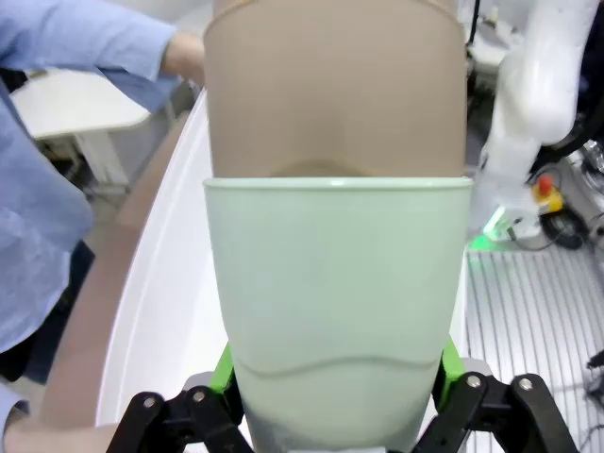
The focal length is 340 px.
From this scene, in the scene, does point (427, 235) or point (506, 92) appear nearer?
point (427, 235)

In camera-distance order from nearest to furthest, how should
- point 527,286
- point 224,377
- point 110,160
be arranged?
point 224,377
point 527,286
point 110,160

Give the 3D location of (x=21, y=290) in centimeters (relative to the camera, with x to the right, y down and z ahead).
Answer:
(-43.9, 8.9, 39.9)

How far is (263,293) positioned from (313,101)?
4.4 centimetres

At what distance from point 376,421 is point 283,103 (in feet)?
0.287

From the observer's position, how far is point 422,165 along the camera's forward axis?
0.072 meters

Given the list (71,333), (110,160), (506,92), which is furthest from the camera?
(110,160)

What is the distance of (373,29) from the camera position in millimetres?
62

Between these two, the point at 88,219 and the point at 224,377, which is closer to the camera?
the point at 224,377

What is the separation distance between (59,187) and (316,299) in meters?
0.584

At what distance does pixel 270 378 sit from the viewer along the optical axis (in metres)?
0.086

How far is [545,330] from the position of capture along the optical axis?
559 millimetres

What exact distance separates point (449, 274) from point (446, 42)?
0.058m

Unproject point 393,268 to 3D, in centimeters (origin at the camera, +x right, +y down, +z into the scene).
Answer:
(1.9, 0.8, 7.2)

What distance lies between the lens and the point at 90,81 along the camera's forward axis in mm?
1164

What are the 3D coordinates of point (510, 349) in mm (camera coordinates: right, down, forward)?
(396, 223, 544)

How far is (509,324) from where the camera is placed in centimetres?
57.9

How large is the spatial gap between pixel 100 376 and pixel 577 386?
84.5cm

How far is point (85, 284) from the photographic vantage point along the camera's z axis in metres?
0.504

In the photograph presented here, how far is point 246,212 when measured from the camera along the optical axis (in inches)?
2.86

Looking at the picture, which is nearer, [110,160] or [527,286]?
[527,286]

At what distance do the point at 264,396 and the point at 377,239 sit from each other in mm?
57

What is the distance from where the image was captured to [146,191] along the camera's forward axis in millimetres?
650
